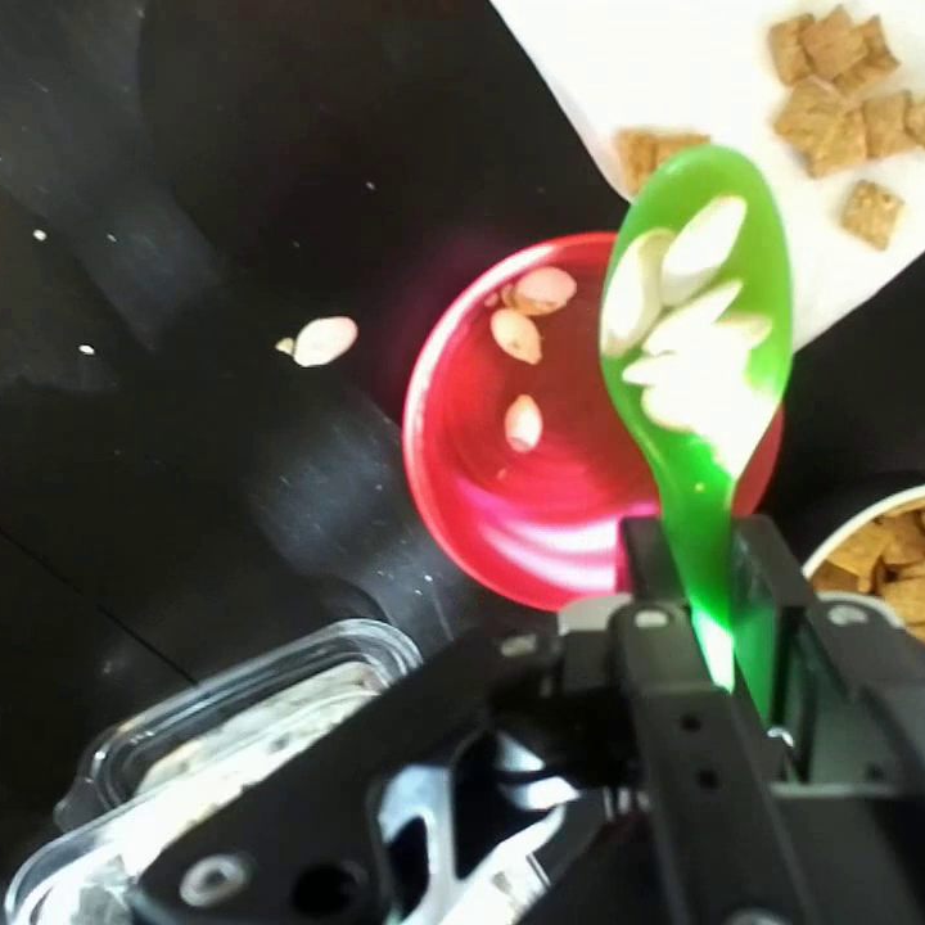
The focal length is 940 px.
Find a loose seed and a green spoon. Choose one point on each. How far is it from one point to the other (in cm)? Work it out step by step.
Loose seed: pixel (326, 339), depth ≈ 30.9 cm
Green spoon: pixel (696, 493), depth ≈ 15.8 cm
Difference in the image plane ≈ 10.6 cm
Depth difference = 30.9 - 15.8 = 15.1 cm
Straight-line distance = sqrt(difference in the image plane^2 + depth difference^2) = sqrt(10.6^2 + 15.1^2) = 18.4 cm
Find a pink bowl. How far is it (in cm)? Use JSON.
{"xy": [468, 481], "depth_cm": 32.5}
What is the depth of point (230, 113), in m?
0.28
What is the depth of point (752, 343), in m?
0.15
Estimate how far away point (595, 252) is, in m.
0.29
